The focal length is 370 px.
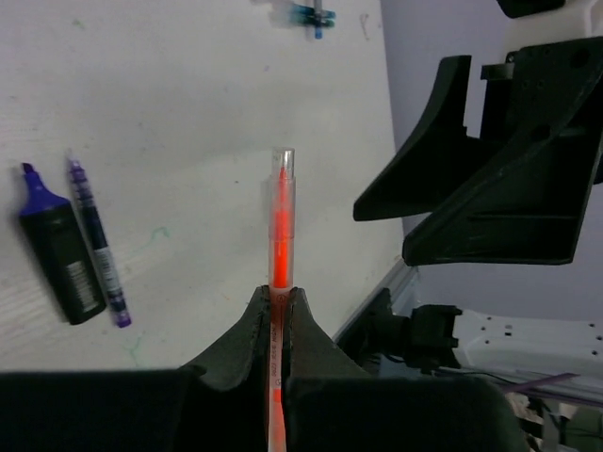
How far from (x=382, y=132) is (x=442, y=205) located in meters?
0.527

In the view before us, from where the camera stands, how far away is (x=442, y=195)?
243 mm

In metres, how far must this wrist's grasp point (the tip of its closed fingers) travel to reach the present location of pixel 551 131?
0.134

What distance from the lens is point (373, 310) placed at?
2.008 feet

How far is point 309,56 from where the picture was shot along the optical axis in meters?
0.463

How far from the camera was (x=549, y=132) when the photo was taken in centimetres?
16.2

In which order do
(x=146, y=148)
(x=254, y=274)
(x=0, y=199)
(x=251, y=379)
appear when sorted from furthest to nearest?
(x=254, y=274) → (x=146, y=148) → (x=0, y=199) → (x=251, y=379)

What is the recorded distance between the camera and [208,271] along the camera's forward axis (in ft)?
1.077

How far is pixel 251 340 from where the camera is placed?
0.089 metres

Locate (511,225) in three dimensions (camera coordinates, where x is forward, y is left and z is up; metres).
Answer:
(0.181, -0.101, 0.002)

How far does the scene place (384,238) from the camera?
2.255ft

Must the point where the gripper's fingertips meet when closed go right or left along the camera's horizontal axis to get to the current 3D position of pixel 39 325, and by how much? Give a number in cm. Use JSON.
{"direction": "left", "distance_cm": 15.2}

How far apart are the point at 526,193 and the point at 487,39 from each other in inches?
23.43

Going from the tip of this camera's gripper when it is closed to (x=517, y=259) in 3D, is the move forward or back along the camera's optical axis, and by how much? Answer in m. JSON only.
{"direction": "forward", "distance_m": 0.036}

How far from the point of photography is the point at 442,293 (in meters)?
0.833

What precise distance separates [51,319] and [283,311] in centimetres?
18.4

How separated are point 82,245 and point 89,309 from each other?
4.1cm

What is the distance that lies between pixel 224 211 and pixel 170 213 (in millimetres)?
60

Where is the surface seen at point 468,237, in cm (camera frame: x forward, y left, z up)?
(18.3, -8.1, -0.4)

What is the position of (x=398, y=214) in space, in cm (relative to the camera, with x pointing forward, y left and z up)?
(24.1, -5.9, 1.0)

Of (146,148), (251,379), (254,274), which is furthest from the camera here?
(254,274)

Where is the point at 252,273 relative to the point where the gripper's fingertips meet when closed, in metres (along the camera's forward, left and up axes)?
(0.229, 0.048, -0.021)

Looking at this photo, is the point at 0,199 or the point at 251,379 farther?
the point at 0,199

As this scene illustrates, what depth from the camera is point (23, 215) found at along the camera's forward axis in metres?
0.202

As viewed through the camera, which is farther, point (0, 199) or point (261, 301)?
point (0, 199)

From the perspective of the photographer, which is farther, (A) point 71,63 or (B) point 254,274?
(B) point 254,274

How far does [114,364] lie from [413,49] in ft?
2.337
